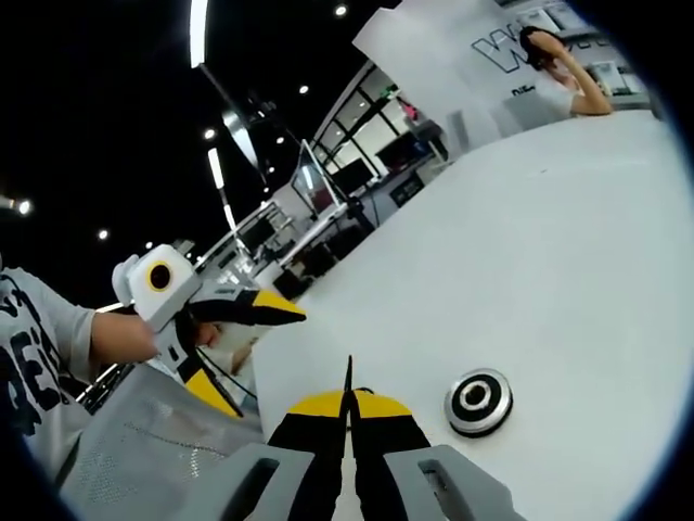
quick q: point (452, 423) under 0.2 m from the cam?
yes
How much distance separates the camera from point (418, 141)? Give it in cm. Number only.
226
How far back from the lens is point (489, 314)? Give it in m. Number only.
0.17
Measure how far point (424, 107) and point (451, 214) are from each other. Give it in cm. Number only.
224
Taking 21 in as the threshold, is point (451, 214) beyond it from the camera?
no
